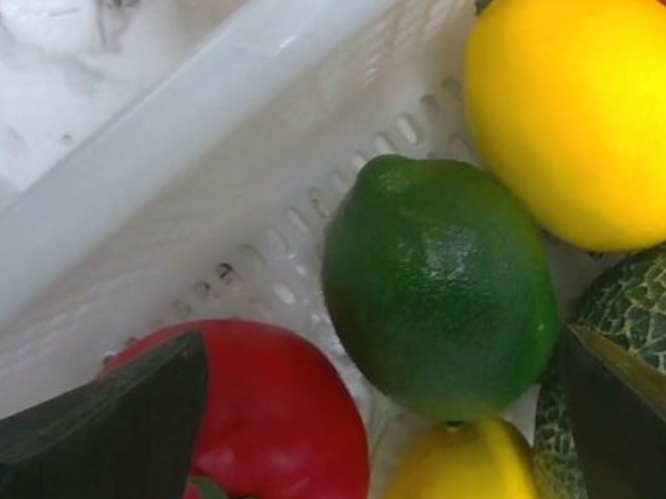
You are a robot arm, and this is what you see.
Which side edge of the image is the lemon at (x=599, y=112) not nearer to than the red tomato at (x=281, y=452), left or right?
left
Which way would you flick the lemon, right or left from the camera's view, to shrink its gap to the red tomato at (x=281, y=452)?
left
